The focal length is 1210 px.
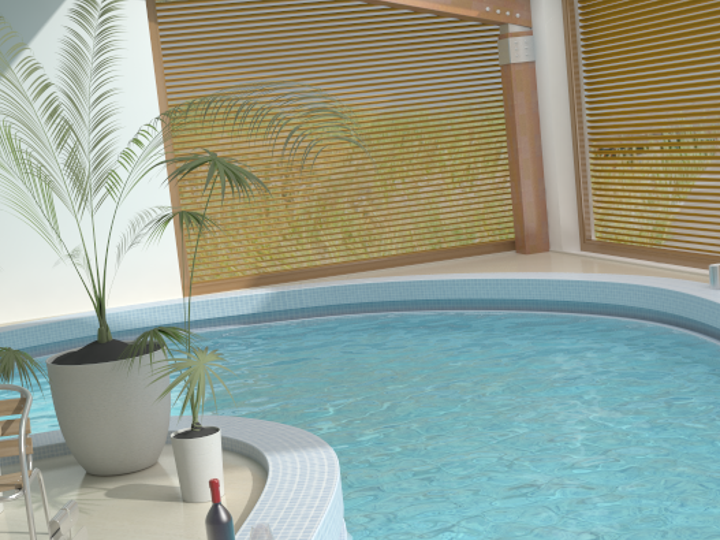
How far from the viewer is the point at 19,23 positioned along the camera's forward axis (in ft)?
41.5

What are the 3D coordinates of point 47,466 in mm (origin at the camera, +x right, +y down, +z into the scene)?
(-1778, 1118, 6772)

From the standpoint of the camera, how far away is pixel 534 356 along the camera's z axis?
31.9 feet

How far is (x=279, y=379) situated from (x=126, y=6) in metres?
5.20

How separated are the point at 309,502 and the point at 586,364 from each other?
4.32 meters

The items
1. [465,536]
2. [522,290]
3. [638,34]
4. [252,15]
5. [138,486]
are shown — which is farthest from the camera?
[252,15]

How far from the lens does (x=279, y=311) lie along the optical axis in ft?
42.1

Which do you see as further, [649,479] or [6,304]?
[6,304]

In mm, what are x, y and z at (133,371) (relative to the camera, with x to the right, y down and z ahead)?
(-1191, 531, 6296)

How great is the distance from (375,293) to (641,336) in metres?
3.36

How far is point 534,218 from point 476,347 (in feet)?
13.9

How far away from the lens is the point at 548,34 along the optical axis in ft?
45.0

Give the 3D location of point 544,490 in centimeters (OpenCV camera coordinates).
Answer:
(96, 115, 633)

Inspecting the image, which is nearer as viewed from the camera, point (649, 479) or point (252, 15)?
point (649, 479)

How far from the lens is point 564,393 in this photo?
8403 mm

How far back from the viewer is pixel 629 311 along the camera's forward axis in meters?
11.0

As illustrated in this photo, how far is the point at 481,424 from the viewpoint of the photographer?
7.78 metres

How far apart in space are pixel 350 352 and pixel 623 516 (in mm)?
5079

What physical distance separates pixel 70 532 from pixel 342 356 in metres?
5.40

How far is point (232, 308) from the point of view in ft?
41.7

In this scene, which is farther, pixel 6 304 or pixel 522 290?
pixel 6 304

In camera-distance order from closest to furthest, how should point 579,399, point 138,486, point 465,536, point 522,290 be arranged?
point 465,536
point 138,486
point 579,399
point 522,290

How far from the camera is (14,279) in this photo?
12857 millimetres
